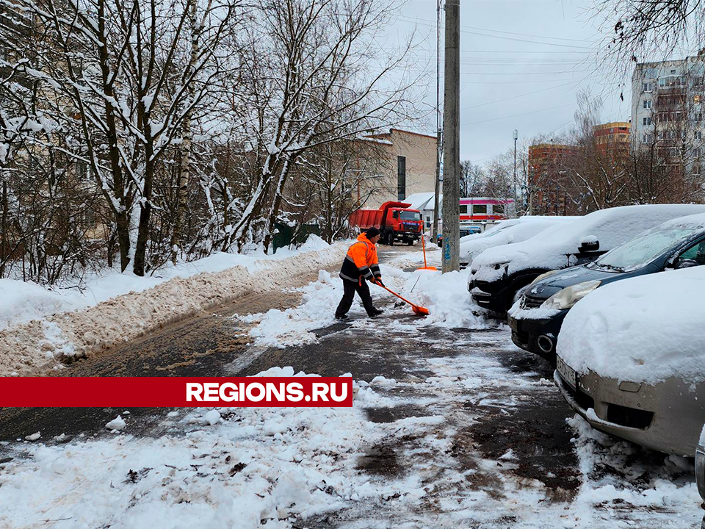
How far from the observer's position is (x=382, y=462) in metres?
3.57

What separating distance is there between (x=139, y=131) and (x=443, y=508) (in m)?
8.83

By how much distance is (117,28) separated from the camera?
31.8ft

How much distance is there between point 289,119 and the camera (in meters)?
14.6

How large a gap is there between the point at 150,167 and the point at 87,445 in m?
6.88

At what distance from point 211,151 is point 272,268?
3431 mm

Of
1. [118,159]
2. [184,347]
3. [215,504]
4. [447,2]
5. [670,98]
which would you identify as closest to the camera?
[215,504]

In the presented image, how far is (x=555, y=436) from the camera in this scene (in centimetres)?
397

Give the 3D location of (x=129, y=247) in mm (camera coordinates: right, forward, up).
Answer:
(-4056, 9906, 301)

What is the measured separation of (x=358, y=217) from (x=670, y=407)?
1489 inches

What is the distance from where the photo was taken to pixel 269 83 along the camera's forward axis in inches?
569

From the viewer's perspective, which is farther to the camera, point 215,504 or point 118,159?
point 118,159

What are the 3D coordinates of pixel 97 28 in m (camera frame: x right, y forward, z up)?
(-4.12, 8.80, 3.81)

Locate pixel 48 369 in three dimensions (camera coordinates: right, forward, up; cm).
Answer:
(-329, 588, -114)

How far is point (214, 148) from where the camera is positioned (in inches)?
561

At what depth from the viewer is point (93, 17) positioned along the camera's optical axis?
8.78 metres

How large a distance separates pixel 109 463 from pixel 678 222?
238 inches

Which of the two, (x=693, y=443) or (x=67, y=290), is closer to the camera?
(x=693, y=443)

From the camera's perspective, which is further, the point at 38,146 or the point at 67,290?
the point at 38,146

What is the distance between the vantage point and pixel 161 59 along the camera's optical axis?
11.0 m

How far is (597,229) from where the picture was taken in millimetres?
7824

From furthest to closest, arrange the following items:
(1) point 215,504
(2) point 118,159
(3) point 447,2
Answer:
(3) point 447,2 > (2) point 118,159 > (1) point 215,504

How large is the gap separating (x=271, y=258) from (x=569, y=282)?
11277mm
